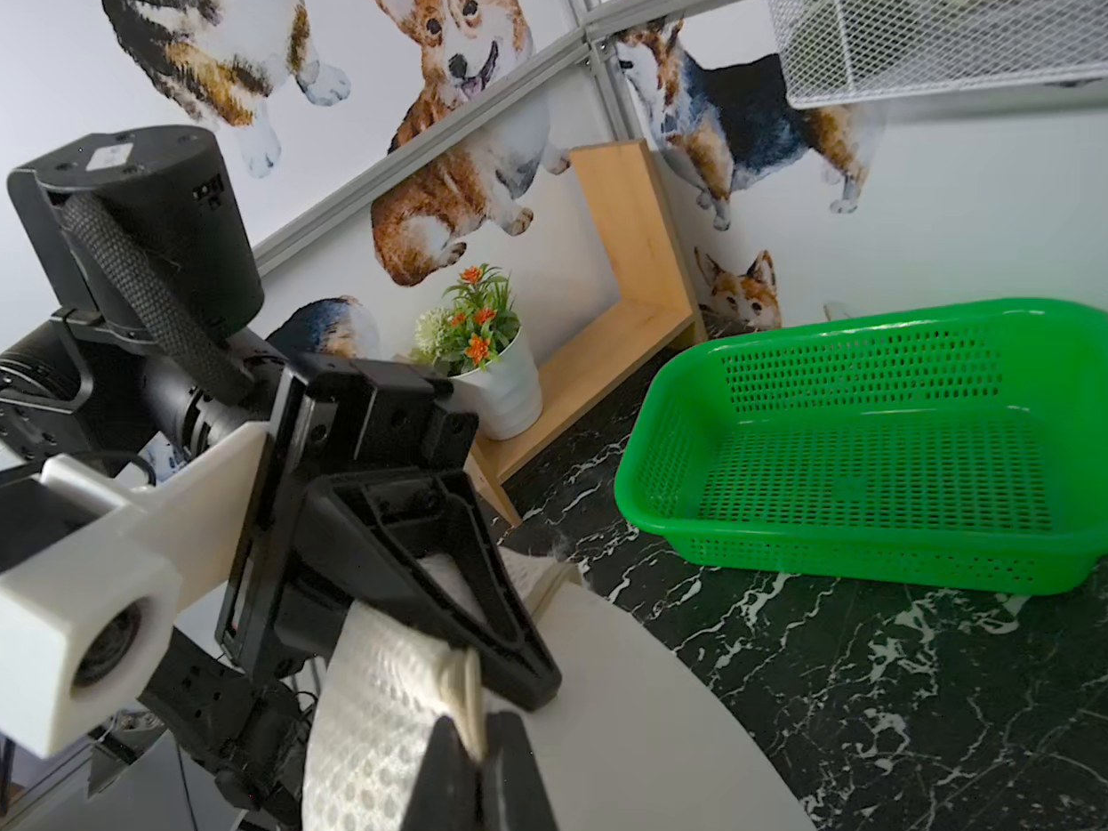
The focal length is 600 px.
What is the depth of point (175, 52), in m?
0.651
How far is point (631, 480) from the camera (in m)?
0.609
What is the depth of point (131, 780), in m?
0.774
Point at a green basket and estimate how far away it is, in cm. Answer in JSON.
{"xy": [940, 445], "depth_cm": 57.5}
